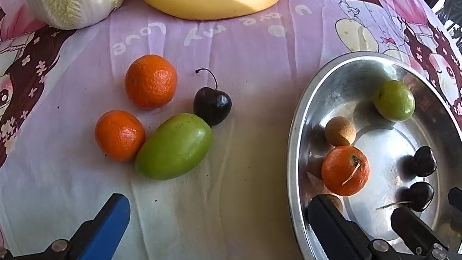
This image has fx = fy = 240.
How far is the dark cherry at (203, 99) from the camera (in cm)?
16.5
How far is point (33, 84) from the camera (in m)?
0.18
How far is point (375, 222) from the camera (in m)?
0.15
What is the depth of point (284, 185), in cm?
16.2
